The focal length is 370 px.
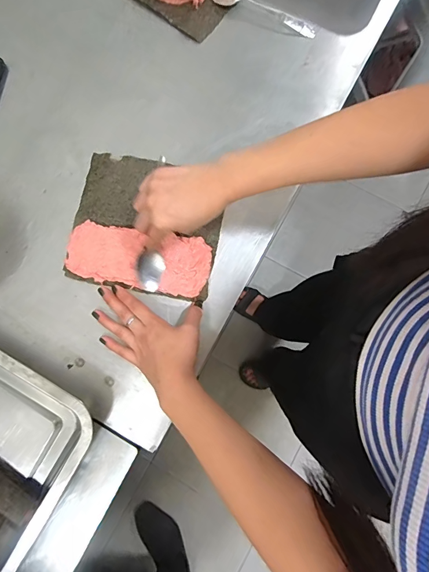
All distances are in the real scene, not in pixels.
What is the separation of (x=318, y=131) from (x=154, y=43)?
1.146 ft

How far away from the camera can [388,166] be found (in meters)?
0.332

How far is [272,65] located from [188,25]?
139 millimetres

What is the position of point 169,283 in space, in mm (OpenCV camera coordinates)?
(-60, -4, 477)

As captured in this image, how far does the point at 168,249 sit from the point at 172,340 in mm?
127

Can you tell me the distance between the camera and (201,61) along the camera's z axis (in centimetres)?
53.0

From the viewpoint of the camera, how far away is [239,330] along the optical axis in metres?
1.267

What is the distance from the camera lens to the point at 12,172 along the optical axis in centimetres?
49.6

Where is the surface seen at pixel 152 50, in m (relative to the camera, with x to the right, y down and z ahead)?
(-0.094, -0.351, 0.525)

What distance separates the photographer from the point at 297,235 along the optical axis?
1.269 metres

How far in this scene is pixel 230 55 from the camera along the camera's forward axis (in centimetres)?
53.3

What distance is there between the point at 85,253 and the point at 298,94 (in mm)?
379

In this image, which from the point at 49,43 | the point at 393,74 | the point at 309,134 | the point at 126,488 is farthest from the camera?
the point at 393,74

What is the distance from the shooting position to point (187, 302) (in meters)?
0.484

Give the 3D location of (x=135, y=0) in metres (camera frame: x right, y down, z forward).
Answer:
(-0.121, -0.433, 0.530)

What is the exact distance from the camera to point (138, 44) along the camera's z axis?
1.715 feet

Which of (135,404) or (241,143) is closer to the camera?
(135,404)

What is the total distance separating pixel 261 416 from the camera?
1.249 meters

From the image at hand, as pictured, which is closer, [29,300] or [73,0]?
[29,300]

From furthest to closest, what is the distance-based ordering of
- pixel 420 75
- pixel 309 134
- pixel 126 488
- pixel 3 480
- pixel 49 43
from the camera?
pixel 126 488 → pixel 420 75 → pixel 49 43 → pixel 3 480 → pixel 309 134

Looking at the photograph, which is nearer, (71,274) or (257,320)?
(71,274)

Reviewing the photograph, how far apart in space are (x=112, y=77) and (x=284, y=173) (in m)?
0.335

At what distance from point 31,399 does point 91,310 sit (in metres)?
0.132
